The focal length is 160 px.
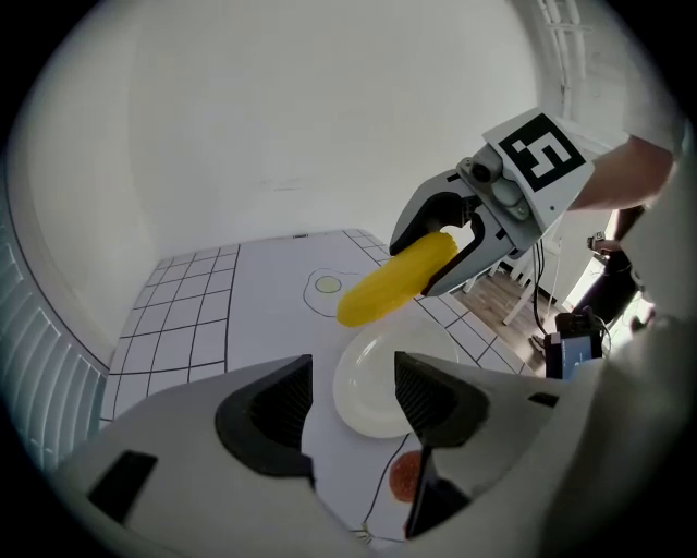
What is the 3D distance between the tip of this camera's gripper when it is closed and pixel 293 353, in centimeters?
10.9

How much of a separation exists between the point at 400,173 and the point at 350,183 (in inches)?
7.31

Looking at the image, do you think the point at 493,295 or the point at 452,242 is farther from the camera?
the point at 493,295

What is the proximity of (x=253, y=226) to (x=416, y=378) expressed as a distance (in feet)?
1.493

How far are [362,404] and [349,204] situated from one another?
47.6 cm

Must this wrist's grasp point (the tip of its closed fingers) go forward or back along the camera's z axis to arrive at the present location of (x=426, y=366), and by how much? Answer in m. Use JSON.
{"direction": "back", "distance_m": 0.041}

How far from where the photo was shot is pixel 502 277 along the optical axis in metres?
1.894

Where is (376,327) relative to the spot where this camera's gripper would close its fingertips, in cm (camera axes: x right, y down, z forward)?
(2.7, 1.2, 10.0)

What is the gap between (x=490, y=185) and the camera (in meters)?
0.104

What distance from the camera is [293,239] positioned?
1.386 ft

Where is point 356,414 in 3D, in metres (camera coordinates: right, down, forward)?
(0.006, 0.128, 0.128)

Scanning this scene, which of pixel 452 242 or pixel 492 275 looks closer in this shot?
pixel 452 242

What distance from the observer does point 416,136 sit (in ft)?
1.354

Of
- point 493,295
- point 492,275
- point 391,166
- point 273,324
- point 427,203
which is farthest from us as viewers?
point 492,275

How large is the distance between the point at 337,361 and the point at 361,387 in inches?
1.69

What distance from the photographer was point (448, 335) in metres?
0.205

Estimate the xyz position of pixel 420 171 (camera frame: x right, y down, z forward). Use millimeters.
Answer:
(254, -382, 501)

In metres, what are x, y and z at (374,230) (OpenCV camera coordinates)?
(0.085, -0.169, 0.561)

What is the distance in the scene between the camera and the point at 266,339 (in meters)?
0.190

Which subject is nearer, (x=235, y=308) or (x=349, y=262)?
(x=235, y=308)

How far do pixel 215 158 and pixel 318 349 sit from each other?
43.2 centimetres

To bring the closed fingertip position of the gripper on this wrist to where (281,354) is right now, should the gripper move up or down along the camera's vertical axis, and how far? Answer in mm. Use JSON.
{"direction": "down", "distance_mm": 38}

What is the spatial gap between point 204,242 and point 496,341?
25.86 inches

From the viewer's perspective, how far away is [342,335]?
211mm

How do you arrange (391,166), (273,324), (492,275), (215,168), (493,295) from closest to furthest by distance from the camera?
(273,324)
(215,168)
(391,166)
(493,295)
(492,275)

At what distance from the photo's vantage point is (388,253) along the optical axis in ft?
1.360

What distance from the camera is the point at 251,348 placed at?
17.6 cm
